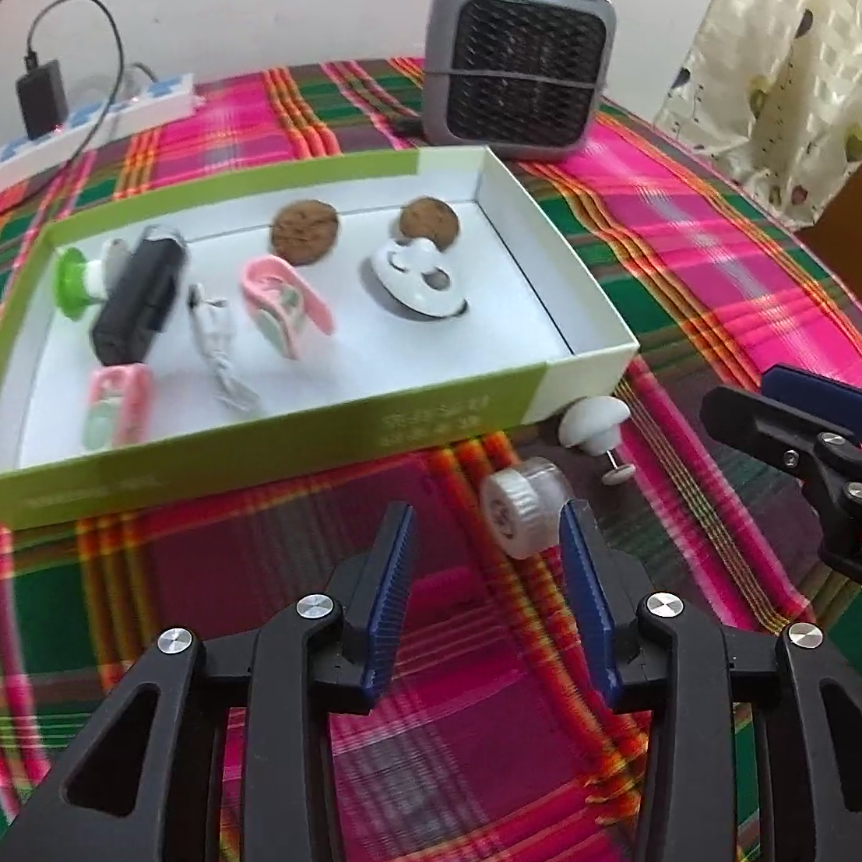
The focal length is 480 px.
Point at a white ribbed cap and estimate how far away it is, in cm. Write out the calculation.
Pixel: (525, 505)
Edge pixels: (511, 467), (548, 548)
Apparent span = √((548 − 511)² + (548 − 467)²) = 89 px
Real span ≈ 2.5 cm
Distance = focal length × real span / apparent span = 480 × 2.5 / 89 = 13.5 cm
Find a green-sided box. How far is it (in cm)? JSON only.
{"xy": [270, 443], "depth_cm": 12.5}
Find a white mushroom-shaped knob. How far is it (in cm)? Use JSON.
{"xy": [597, 423], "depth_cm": 15.4}
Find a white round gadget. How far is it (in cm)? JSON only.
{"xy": [418, 283], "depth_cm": 17.8}
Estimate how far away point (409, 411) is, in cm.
13.6
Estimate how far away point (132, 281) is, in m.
0.148
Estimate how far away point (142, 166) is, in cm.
24.8
